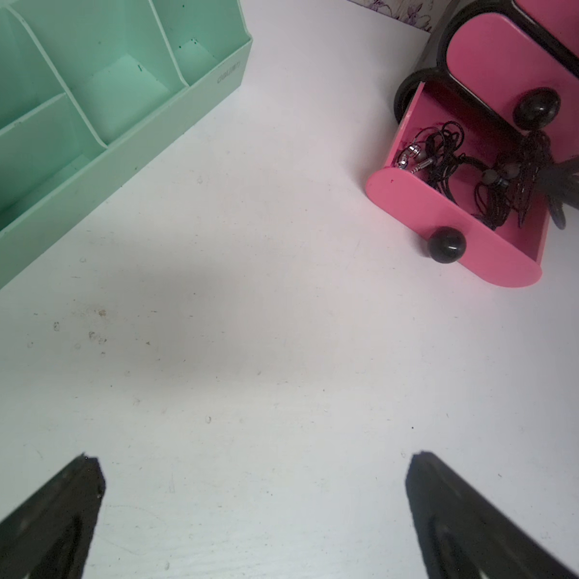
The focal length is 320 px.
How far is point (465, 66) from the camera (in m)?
0.285
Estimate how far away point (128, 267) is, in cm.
23.1
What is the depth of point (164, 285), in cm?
23.5
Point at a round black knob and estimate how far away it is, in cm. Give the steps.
Pixel: (447, 240)
Edges: (446, 227), (446, 263)
Size in pixels = 263 − 227 = 36 px
Actual size ≈ 3.0 cm
Distance from the camera = focal length × actual size ÷ size in pixels = 320 × 3.0 ÷ 36 = 26.7 cm
